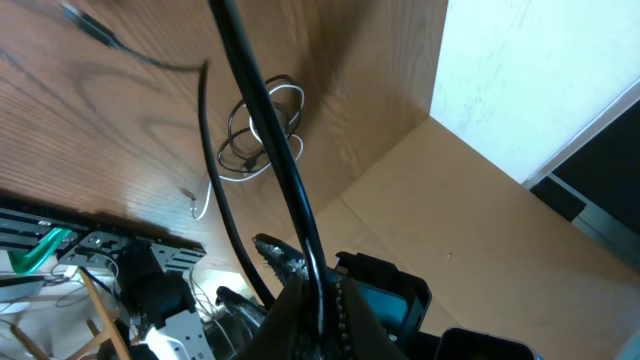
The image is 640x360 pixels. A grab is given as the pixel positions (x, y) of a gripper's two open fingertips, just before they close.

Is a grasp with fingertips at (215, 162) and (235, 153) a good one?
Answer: No

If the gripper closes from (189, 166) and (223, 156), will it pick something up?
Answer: Yes

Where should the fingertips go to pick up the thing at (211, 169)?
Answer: [[197, 166], [218, 156]]

